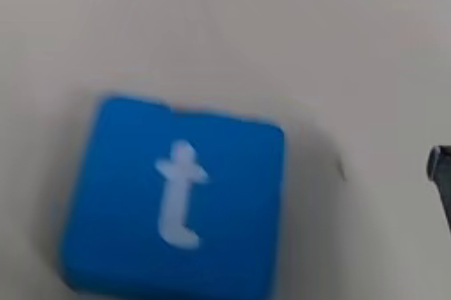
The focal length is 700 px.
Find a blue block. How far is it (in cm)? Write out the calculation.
Location: (176, 203)
Edge pixels: (77, 189), (278, 226)
Span in pixels = sqrt((278 - 77)^2 + (226 - 189)^2) = 204 px
Real span: about 3.1 cm
Distance = focal length * real span / span in pixels = 700 * 3.1 / 204 = 10.6 cm
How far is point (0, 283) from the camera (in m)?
0.10
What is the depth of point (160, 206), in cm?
10.5
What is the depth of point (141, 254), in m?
0.10
